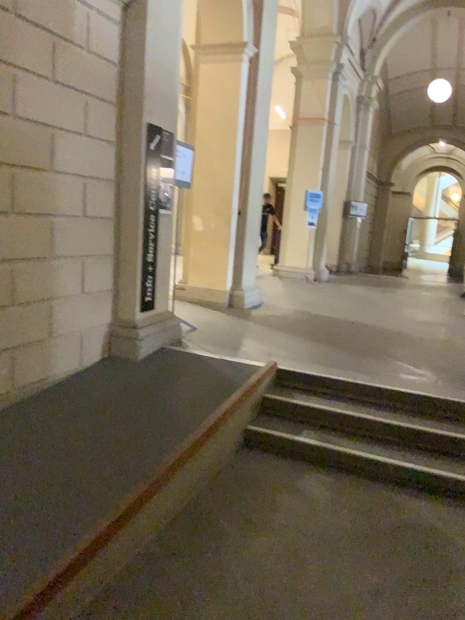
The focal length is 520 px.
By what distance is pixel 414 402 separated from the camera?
150 inches

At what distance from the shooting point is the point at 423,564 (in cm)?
245

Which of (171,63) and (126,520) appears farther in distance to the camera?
(171,63)

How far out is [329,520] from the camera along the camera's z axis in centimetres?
276

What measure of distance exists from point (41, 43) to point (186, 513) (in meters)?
2.87

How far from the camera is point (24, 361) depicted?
11.0 feet

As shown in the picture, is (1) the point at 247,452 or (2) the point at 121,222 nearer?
(1) the point at 247,452

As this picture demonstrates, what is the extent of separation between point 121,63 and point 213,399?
263 centimetres

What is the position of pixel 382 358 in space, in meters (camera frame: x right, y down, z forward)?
(1.31, 0.44, 4.55)

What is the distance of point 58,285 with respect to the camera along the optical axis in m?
3.56

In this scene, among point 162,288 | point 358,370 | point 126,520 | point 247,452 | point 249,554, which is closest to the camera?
point 126,520

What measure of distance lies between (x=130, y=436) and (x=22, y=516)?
0.80 m

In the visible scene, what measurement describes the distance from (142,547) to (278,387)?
1851 mm

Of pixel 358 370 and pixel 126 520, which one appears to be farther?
pixel 358 370

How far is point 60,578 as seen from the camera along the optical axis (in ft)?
6.11

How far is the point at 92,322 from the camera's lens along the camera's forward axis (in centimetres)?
397

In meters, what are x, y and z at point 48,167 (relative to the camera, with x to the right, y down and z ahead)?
(-1.19, -0.91, 3.31)

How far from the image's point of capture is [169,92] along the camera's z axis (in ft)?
13.7

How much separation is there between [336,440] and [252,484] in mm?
745

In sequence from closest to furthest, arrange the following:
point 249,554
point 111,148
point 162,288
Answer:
point 249,554 < point 111,148 < point 162,288

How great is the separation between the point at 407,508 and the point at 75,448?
189 centimetres

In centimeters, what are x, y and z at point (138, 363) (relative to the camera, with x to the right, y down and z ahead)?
(-75, 44, 408)

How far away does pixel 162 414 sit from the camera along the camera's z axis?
3.24m
